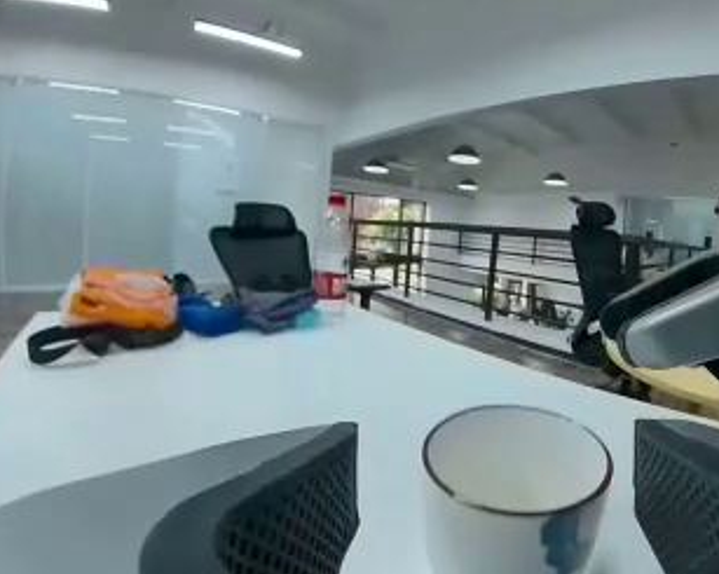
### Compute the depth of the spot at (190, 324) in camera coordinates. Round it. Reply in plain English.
59 cm or so.

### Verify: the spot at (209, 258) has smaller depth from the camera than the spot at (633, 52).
no

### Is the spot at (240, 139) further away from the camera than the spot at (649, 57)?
yes

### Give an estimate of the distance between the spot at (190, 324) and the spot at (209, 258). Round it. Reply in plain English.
Best guess: 473 cm.

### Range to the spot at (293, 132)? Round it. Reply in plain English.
The spot at (293, 132) sits about 523 cm away.

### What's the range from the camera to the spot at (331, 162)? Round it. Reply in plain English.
That's 589 cm.

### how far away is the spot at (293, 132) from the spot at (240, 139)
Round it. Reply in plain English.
~79 cm

